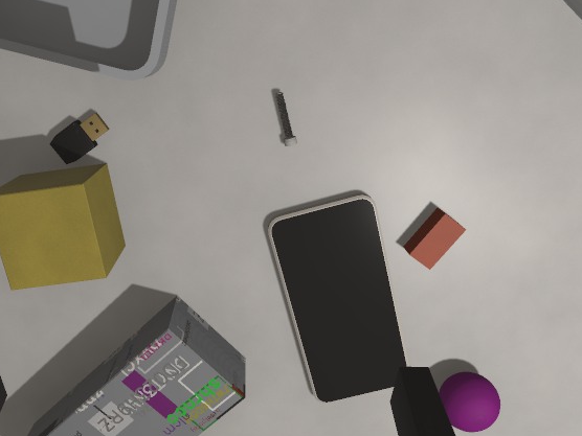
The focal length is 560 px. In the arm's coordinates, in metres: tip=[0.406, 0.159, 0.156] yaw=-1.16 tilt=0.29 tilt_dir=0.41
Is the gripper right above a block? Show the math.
Block: pixel (57, 226)
Where the gripper would land: (226, 182)
Error right in the image ≈ -0.088 m
Error up in the image ≈ -0.013 m
Image right, in the arm's axes = (cos(yaw), sin(yaw)) = (cos(-1.16), sin(-1.16)) = (0.399, -0.917)
Image up, in the arm's axes = (-sin(yaw), cos(yaw)) = (0.917, 0.399)
Move = error right * image right + error up * image up = -0.088 * (0.399, -0.917) + (-0.013) * (0.917, 0.399) = (-0.047, 0.076) m
Goal = tip + move = (0.406, 0.159) + (-0.047, 0.076) = (0.359, 0.235) m
Length of the move = sqrt((-0.047)^2 + 0.076^2) = 0.089 m
Lined up (within 0.02 m)? 0.089 >= 0.02, so no
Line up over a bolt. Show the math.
Bolt: pixel (286, 121)
Where the gripper would land: (226, 182)
Error right in the image ≈ 0.036 m
Error up in the image ≈ 0.039 m
Image right, in the arm's axes = (cos(yaw), sin(yaw)) = (cos(-1.16), sin(-1.16)) = (0.399, -0.917)
Image up, in the arm's axes = (-sin(yaw), cos(yaw)) = (0.917, 0.399)
Move = error right * image right + error up * image up = 0.036 * (0.399, -0.917) + 0.039 * (0.917, 0.399) = (0.050, -0.017) m
Goal = tip + move = (0.406, 0.159) + (0.050, -0.017) = (0.456, 0.142) m
Length of the move = sqrt(0.050^2 + (-0.017)^2) = 0.053 m
Lined up already (within 0.02 m)? 0.053 >= 0.02, so no
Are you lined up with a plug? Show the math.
Plug: pixel (79, 138)
Where the gripper would land: (226, 182)
Error right in the image ≈ -0.087 m
Error up in the image ≈ 0.027 m
Image right, in the arm's axes = (cos(yaw), sin(yaw)) = (cos(-1.16), sin(-1.16)) = (0.399, -0.917)
Image up, in the arm's axes = (-sin(yaw), cos(yaw)) = (0.917, 0.399)
Move = error right * image right + error up * image up = -0.087 * (0.399, -0.917) + 0.027 * (0.917, 0.399) = (-0.010, 0.091) m
Goal = tip + move = (0.406, 0.159) + (-0.010, 0.091) = (0.396, 0.250) m
Length of the move = sqrt((-0.010)^2 + 0.091^2) = 0.092 m
Lined up (within 0.02 m)? 0.092 >= 0.02, so no
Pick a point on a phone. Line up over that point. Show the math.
Phone: pixel (340, 296)
Where the gripper would land: (226, 182)
Error right in the image ≈ 0.076 m
Error up in the image ≈ -0.073 m
Image right, in the arm's axes = (cos(yaw), sin(yaw)) = (cos(-1.16), sin(-1.16)) = (0.399, -0.917)
Image up, in the arm's axes = (-sin(yaw), cos(yaw)) = (0.917, 0.399)
Move = error right * image right + error up * image up = 0.076 * (0.399, -0.917) + (-0.073) * (0.917, 0.399) = (-0.037, -0.099) m
Goal = tip + move = (0.406, 0.159) + (-0.037, -0.099) = (0.369, 0.060) m
Length of the move = sqrt((-0.037)^2 + (-0.099)^2) = 0.106 m
Lined up already (within 0.02 m)? 0.106 >= 0.02, so no
